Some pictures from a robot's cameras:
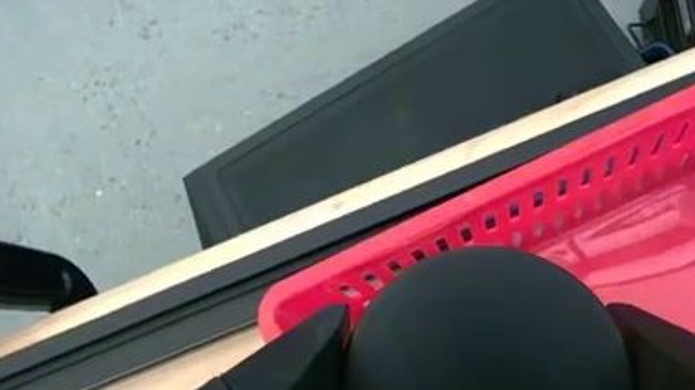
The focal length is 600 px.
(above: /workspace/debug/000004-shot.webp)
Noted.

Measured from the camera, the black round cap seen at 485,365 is 8.5 cm away.
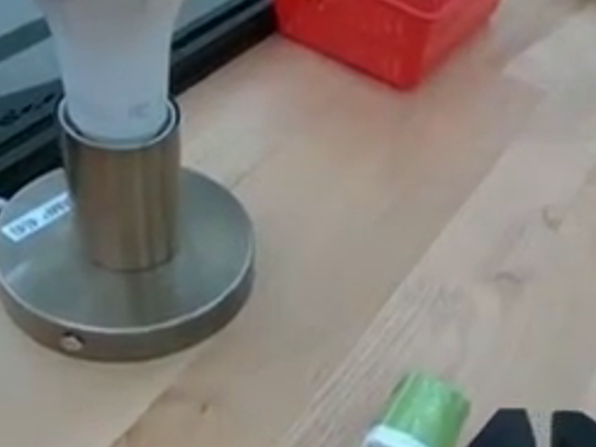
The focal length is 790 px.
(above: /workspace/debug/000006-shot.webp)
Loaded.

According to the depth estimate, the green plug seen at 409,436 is 25.8 cm from the camera.
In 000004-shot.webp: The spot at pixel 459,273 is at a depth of 9.1 cm.
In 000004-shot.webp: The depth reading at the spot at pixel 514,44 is 56.9 cm.
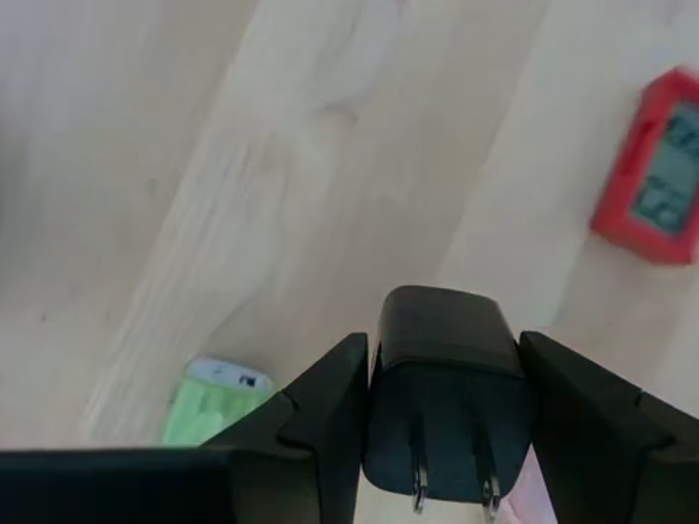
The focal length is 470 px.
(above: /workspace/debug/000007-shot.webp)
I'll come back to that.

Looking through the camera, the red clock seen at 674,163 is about 15.1 cm away.
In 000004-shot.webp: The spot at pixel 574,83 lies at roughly 54.5 cm from the camera.
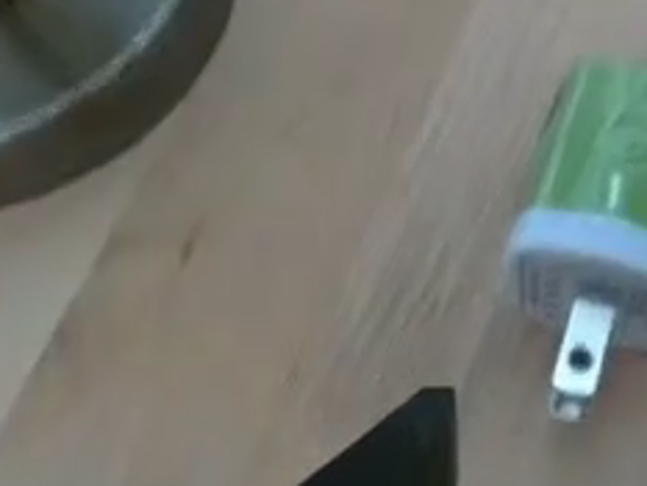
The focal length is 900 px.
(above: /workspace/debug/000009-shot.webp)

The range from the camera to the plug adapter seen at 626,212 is 11.8 cm.
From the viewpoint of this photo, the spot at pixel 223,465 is 14.9 cm away.
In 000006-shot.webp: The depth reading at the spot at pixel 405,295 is 34.4 cm.
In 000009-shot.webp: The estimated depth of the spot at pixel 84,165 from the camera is 18.3 cm.
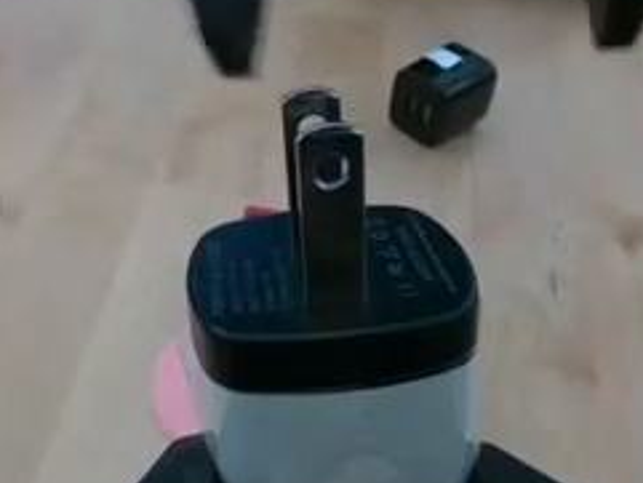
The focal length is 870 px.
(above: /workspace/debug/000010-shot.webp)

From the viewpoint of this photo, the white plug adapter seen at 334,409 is 8.6 cm away.
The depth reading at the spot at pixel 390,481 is 8.9 cm.
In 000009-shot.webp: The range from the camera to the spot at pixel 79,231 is 17.9 cm.
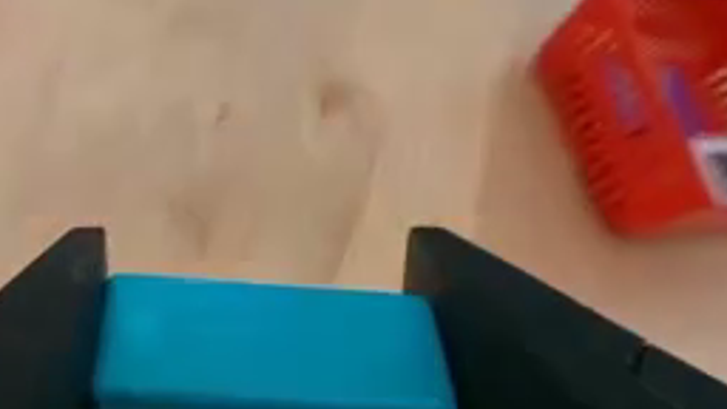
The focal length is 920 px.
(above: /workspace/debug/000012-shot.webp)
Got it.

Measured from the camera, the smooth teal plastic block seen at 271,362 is 8.8 cm away.
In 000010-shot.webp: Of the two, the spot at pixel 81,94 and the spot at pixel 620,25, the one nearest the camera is the spot at pixel 620,25.
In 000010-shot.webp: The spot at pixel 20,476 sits 26.4 cm from the camera.
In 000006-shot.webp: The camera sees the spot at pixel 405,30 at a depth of 42.7 cm.
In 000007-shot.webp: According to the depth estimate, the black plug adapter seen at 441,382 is 8.4 cm from the camera.
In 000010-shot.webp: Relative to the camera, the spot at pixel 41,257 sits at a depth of 33.6 cm.
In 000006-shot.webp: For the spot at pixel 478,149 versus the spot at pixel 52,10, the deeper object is the spot at pixel 478,149.
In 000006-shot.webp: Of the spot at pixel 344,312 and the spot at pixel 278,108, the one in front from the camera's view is the spot at pixel 344,312.
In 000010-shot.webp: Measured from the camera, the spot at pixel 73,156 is 38.5 cm away.
